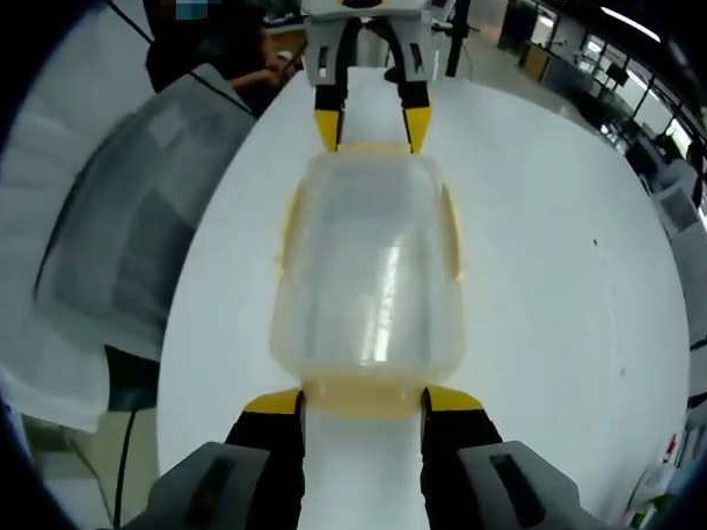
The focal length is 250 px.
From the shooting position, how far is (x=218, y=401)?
18.5cm

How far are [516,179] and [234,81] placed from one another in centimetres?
82.4

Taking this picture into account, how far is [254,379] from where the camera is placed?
0.195 metres

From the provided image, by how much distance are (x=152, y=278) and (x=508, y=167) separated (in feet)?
1.746

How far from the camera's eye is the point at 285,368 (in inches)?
7.67

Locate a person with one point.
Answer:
(219, 56)

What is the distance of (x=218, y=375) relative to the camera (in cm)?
19.7

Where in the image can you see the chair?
(138, 242)

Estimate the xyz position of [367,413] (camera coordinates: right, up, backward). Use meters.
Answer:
(0.007, -0.074, -0.107)

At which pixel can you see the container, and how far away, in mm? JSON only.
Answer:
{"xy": [370, 271], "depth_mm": 186}

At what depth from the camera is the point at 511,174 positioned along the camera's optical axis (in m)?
0.299

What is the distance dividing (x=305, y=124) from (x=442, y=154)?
225mm

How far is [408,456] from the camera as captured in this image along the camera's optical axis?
161mm

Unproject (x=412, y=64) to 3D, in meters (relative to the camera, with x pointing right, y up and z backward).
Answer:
(0.042, 0.152, -0.135)

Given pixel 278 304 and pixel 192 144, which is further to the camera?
pixel 192 144

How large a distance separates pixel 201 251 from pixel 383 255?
220 millimetres

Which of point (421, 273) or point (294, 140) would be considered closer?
point (421, 273)

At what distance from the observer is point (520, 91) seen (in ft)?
4.246

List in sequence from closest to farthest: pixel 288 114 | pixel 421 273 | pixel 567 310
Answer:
1. pixel 421 273
2. pixel 567 310
3. pixel 288 114

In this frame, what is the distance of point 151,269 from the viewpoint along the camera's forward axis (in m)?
0.239
